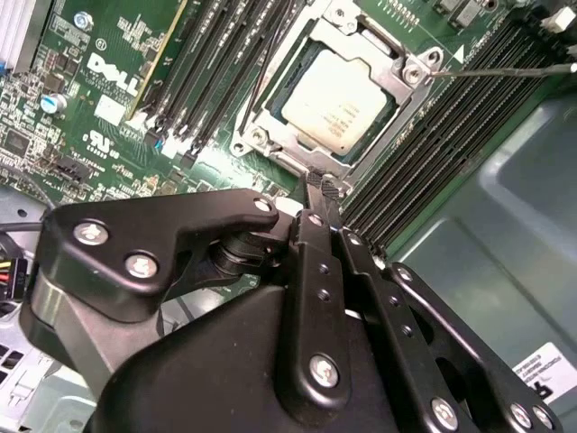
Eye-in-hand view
- Of the two, the cpu cover at x=380, y=54 and the point at x=398, y=308, which is closest to the camera?
= point at x=398, y=308
- camera to the point at x=455, y=345 distance pls
Report lengths in mm. Leave out the unit.
= 101
- Which one is closer up, the point at x=104, y=234 or the point at x=377, y=69?
= point at x=104, y=234
- What distance is the point at x=323, y=225 from the camera at, in mm? Leave out the unit.
= 129
- Need depth of the point at x=90, y=343 from the camera. Report lengths in mm. Leave out the unit.
= 64
- Estimate the distance from the camera to the point at x=41, y=24. Report lengths in mm. Leave out the unit.
= 165
